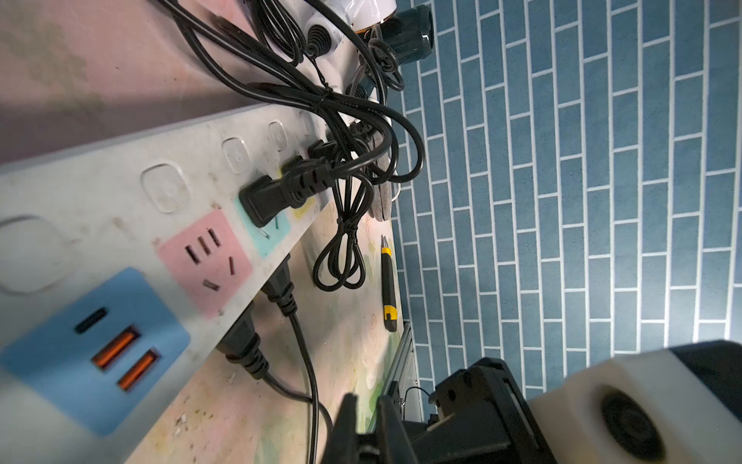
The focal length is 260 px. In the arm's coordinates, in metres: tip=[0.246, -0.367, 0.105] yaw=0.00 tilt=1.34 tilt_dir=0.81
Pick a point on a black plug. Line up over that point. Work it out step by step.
Black plug: pixel (238, 345)
Spot straight below the gripper: (184, 383)
Error right in the image ≈ 0.011 m
Error up in the image ≈ 0.016 m
Image right, in the arm's axes = (cos(yaw), sin(yaw)) = (cos(0.00), sin(0.00)) = (1.000, 0.000)
Image up, in the arm's axes = (-sin(yaw), cos(yaw)) = (0.000, 1.000)
Move = error right × image right + error up × image up = 0.011 × (1.000, 0.000) + 0.016 × (0.000, 1.000) = (0.011, 0.016) m
Goal = tip + move = (0.246, -0.367) + (0.011, 0.016) = (0.257, -0.351) m
Distance to move = √(0.011² + 0.016²) = 0.019 m
Lined up before moving (within 0.02 m)? 0.019 < 0.02, so yes
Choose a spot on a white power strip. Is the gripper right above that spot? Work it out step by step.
White power strip: pixel (137, 260)
Spot straight below the gripper: (184, 383)
Error right in the image ≈ -0.047 m
Error up in the image ≈ 0.042 m
Image right, in the arm's axes = (cos(yaw), sin(yaw)) = (cos(0.00), sin(0.00)) = (1.000, 0.000)
Image up, in the arm's axes = (-sin(yaw), cos(yaw)) = (0.000, 1.000)
Move = error right × image right + error up × image up = -0.047 × (1.000, 0.000) + 0.042 × (0.000, 1.000) = (-0.047, 0.042) m
Goal = tip + move = (0.246, -0.367) + (-0.047, 0.042) = (0.199, -0.325) m
Distance to move = √((-0.047)² + 0.042²) = 0.063 m
Lined up (within 0.02 m)? 0.063 ≥ 0.02, so no
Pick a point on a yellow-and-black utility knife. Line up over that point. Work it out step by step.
Yellow-and-black utility knife: pixel (387, 266)
Spot straight below the gripper: (184, 383)
Error right in the image ≈ 0.339 m
Error up in the image ≈ 0.131 m
Image right, in the arm's axes = (cos(yaw), sin(yaw)) = (cos(0.00), sin(0.00)) = (1.000, 0.000)
Image up, in the arm's axes = (-sin(yaw), cos(yaw)) = (0.000, 1.000)
Move = error right × image right + error up × image up = 0.339 × (1.000, 0.000) + 0.131 × (0.000, 1.000) = (0.339, 0.131) m
Goal = tip + move = (0.246, -0.367) + (0.339, 0.131) = (0.585, -0.236) m
Distance to move = √(0.339² + 0.131²) = 0.363 m
Lined up before moving (within 0.02 m)? 0.363 ≥ 0.02, so no
